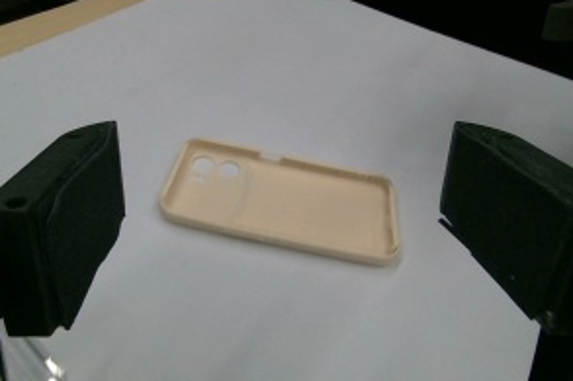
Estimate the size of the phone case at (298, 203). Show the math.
Physical size ≈ 17.1 cm
Endpoints: (170, 177), (396, 224)
Size in pixels = sqrt((396 - 170)^2 + (224 - 177)^2) = 231 px
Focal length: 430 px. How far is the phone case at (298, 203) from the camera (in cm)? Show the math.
Depth = focal length * physical size / size in pixels = 430 * 17.1 / 231 = 31.8 cm
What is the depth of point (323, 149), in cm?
36.8
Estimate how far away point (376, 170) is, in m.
0.355
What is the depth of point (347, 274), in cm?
28.0
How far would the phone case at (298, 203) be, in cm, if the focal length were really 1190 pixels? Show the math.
Depth = focal length * physical size / size in pixels = 1190 * 17.1 / 231 = 88.1 cm
